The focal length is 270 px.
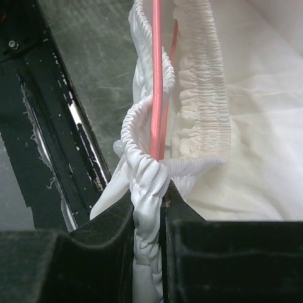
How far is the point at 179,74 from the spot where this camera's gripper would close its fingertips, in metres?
0.10

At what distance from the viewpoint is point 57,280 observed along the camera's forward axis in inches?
1.23

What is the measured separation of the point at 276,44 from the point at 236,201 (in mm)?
166

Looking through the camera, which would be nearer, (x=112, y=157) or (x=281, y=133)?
(x=281, y=133)

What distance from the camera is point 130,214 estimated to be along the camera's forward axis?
9.3cm

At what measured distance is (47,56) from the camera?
0.39m

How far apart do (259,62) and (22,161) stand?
323 mm

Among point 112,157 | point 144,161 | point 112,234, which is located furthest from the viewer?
point 112,157

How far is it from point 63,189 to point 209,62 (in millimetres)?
250

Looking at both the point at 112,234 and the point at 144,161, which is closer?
the point at 112,234

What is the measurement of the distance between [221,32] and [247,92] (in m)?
0.08

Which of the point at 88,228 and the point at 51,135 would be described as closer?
the point at 88,228

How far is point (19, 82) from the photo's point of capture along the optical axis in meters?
0.40

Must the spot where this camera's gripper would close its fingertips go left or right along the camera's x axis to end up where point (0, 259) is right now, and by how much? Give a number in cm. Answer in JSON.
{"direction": "left", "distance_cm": 2.0}

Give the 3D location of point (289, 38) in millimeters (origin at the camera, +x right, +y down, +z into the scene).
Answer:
(142, -116, 270)

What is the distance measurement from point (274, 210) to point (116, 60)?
0.881ft

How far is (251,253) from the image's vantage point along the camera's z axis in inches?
1.23

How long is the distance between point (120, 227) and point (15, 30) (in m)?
0.42

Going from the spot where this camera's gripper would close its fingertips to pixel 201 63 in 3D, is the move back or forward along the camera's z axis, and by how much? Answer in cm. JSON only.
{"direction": "forward", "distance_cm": 6.8}

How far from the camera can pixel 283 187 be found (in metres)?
0.24

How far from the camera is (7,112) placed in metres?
0.40

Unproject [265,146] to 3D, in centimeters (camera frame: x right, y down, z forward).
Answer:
(11.0, -0.5, 25.9)

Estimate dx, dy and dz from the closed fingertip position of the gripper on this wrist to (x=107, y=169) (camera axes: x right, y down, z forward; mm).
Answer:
(-60, 6, 208)

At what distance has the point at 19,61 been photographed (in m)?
0.40

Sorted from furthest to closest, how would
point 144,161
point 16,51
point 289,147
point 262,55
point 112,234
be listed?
point 16,51
point 262,55
point 289,147
point 144,161
point 112,234

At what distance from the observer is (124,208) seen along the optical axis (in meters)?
0.10

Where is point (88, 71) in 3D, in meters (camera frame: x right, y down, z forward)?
(-0.085, -0.109, 0.377)
